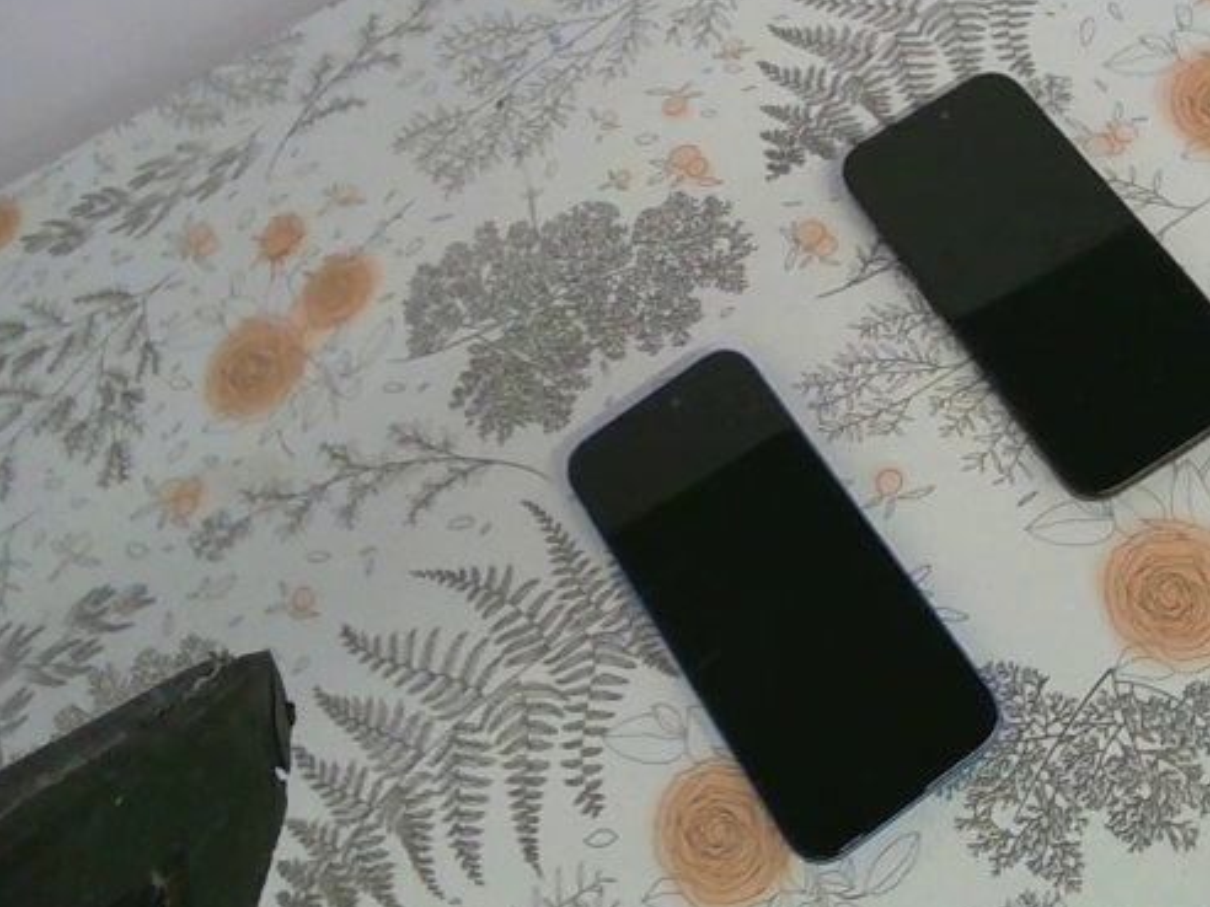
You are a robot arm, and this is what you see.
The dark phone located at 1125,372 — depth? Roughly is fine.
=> 33 centimeters
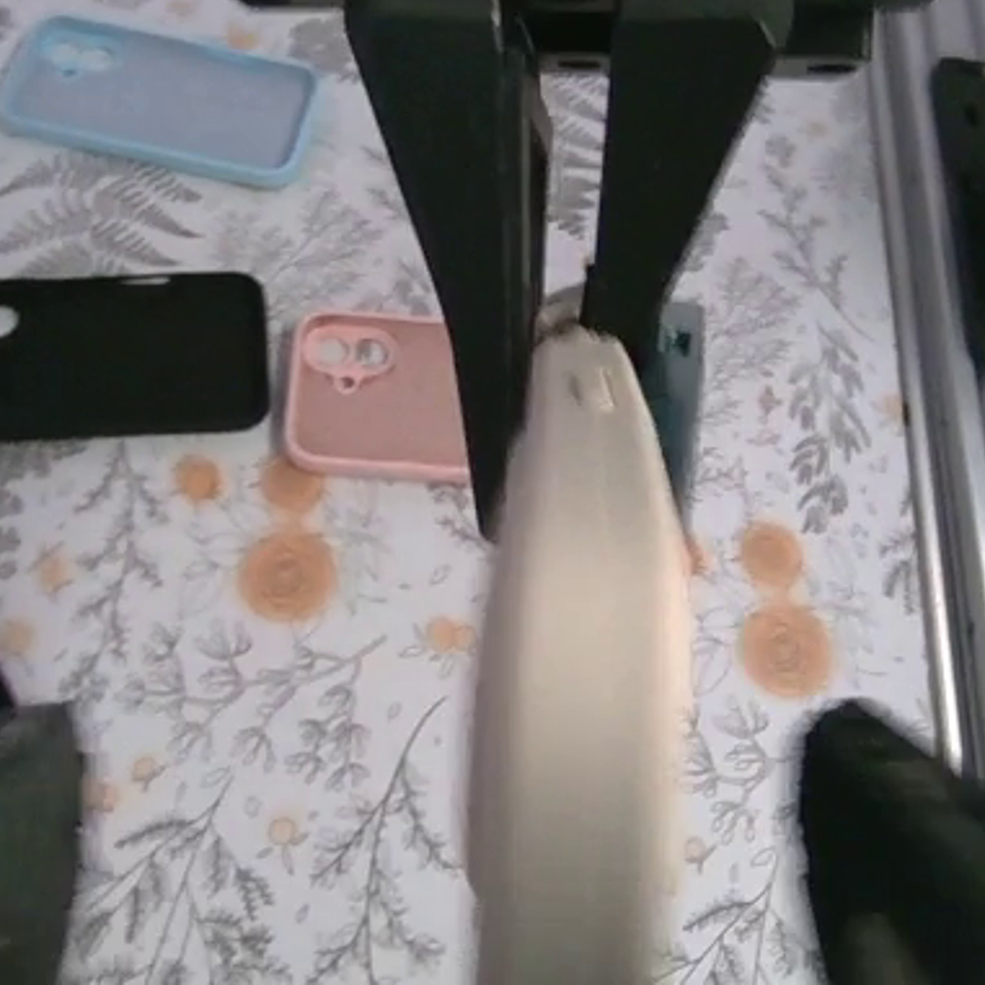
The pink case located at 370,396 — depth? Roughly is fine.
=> 49 centimeters
